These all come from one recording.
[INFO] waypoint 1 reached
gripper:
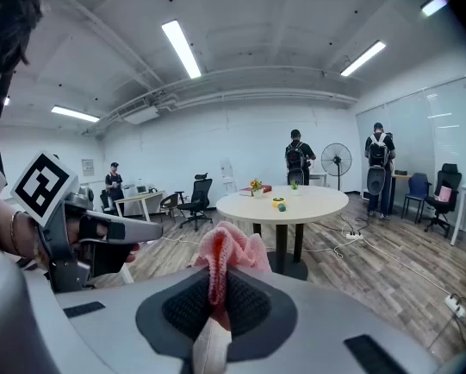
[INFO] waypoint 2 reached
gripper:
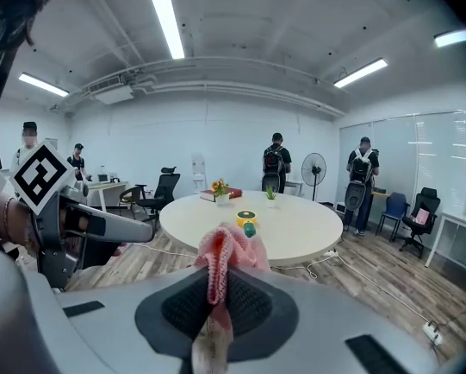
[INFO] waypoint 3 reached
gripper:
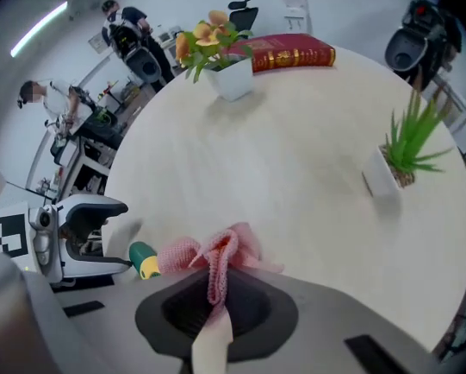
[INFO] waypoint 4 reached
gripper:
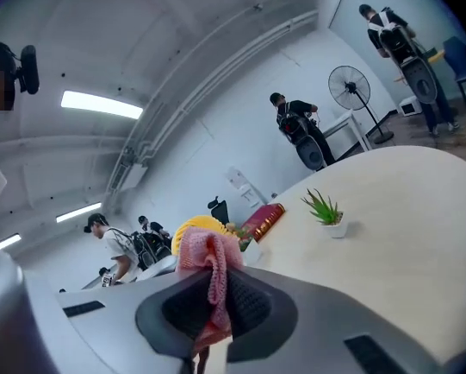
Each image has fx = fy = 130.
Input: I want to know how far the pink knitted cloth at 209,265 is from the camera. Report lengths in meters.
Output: It's about 0.09 m away.
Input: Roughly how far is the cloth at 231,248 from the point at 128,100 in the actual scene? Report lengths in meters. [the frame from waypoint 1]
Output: Estimated: 4.38 m.
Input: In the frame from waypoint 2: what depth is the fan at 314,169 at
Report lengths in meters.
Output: Around 3.12 m.
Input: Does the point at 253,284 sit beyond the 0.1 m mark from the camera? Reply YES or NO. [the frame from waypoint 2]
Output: NO.
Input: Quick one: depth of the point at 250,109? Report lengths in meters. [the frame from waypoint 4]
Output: 2.65 m.
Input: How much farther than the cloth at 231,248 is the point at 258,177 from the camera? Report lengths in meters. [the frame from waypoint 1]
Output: The gap is 3.43 m.
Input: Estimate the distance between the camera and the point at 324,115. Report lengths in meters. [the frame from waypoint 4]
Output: I'd say 2.31 m.
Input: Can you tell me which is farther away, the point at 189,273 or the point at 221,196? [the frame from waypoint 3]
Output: The point at 221,196 is more distant.
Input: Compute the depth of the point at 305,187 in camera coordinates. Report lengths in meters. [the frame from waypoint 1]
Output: 1.23 m, roughly.
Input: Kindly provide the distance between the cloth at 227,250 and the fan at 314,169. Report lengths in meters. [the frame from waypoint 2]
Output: They're about 3.71 m apart.
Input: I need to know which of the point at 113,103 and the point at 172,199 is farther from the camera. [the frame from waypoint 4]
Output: The point at 172,199 is further away.
